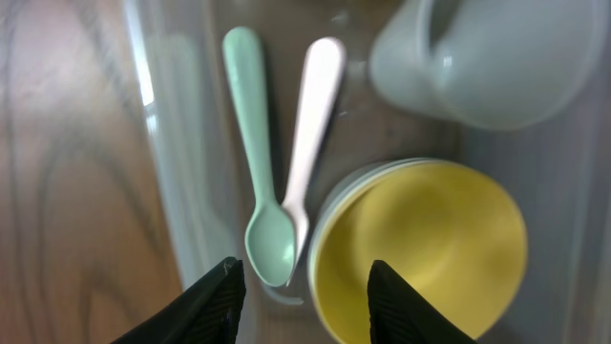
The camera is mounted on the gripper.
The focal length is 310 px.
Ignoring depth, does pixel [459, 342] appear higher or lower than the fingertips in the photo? Pixel [459, 342] is lower in the photo.
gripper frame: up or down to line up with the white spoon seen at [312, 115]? Move up.
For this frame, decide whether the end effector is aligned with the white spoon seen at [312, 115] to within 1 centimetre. no
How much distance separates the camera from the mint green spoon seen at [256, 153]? Roughly 19.7 centimetres from the viewpoint.
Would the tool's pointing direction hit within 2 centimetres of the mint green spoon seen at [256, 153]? no
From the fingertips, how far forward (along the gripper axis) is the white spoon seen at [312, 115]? About 12.0 centimetres.
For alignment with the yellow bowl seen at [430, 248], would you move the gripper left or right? I'd say right.
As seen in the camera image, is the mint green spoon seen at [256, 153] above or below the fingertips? The mint green spoon seen at [256, 153] appears above the fingertips in the camera image.
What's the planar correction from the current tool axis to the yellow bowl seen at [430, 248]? Shift 8.8 centimetres right and 6.7 centimetres down.
